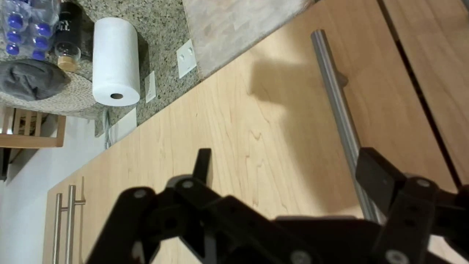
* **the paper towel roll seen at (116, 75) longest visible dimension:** 32cm
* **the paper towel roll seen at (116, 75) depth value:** 90cm
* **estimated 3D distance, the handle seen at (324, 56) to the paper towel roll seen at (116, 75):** 86cm
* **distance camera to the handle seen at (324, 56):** 20cm
